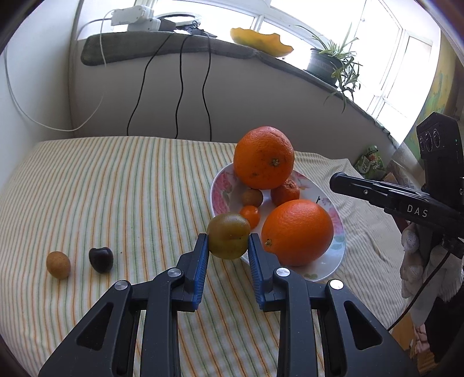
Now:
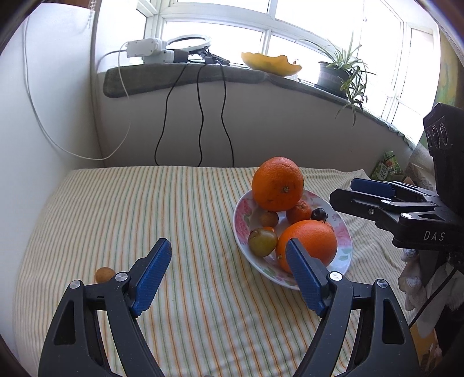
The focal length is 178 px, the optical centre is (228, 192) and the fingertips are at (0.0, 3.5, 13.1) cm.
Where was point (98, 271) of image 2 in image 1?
[49, 255]
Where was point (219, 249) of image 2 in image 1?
[192, 231]
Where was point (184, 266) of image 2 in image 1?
[148, 251]
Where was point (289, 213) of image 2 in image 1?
[275, 192]
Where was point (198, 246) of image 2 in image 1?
[166, 226]
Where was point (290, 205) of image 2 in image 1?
[278, 182]
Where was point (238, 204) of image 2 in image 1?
[216, 178]
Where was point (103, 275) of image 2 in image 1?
[53, 261]
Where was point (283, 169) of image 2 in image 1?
[273, 138]
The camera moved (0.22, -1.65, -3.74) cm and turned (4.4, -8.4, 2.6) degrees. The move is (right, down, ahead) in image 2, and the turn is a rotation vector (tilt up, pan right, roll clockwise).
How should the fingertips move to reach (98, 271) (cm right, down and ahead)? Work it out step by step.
Match in image 1: (49, 255)
Lens distortion: too large to triangulate
Estimated depth ≈ 13.6 cm
Right of the camera ≈ -13.7 cm
Down from the camera ≈ 8.3 cm
Offset = (right, down, depth) - fingertips = (-13.7, 8.3, 13.6) - (0.0, 3.5, 13.1) = (-13.7, 4.8, 0.5) cm
Between the fingers? no
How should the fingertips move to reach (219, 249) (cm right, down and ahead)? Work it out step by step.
Match in image 1: (192, 231)
Lens distortion: small
With the camera's turn undone = (192, 231) rotated by (-4.4, 8.4, -2.6) degrees = (220, 246)
Parallax in y = 246 - 249 = -3 px, too small to triangulate
Estimated depth ≈ 20.9 cm
Right of the camera ≈ -1.1 cm
Down from the camera ≈ 7.0 cm
Offset = (right, down, depth) - fingertips = (-1.1, 7.0, 20.9) - (0.0, 3.5, 13.1) = (-1.1, 3.5, 7.8) cm
Between the fingers? no
